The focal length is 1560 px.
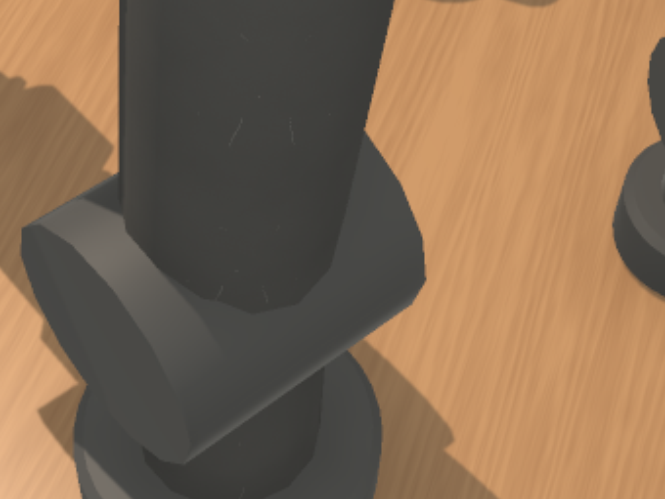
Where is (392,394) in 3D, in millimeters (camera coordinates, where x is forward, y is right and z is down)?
(669, 26, 62)

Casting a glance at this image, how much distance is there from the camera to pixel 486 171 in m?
0.743

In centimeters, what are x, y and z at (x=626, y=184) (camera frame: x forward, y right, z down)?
(70.0, 13.4, -2.9)

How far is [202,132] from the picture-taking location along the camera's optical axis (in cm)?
40.6

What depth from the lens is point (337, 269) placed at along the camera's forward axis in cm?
50.0

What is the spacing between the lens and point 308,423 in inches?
22.86

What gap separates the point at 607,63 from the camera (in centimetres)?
78.8

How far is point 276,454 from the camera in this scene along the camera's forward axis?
0.576 metres

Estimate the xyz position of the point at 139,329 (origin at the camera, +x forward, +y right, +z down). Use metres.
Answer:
(0.469, -0.057, 0.024)

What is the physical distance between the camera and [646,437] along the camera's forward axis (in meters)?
0.661

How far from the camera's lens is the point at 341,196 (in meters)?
0.458

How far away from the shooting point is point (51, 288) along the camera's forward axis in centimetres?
52.1
